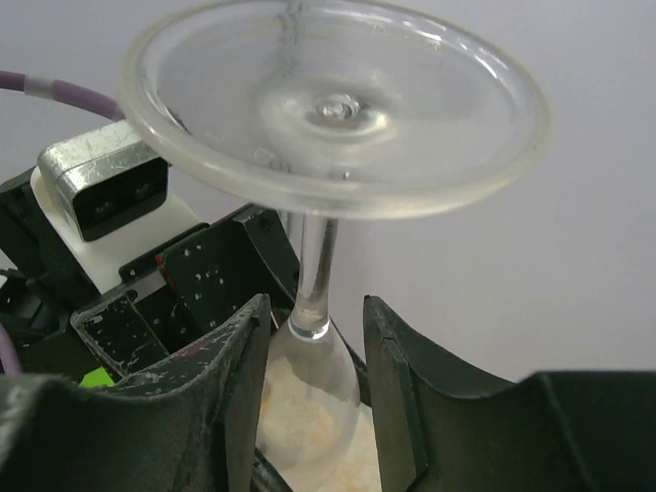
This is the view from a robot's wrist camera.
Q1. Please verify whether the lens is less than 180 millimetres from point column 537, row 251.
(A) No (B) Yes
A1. A

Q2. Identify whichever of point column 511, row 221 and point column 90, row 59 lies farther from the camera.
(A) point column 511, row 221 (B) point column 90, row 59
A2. B

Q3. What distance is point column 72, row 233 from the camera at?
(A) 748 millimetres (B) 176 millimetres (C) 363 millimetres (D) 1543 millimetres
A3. B

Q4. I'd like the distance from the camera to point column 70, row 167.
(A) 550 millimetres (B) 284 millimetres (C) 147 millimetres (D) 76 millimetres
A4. C

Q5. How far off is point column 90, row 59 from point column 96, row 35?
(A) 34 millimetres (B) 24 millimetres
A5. A

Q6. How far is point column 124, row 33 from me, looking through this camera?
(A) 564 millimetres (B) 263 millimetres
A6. A

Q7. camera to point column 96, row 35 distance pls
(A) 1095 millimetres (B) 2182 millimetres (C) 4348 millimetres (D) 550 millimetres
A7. D

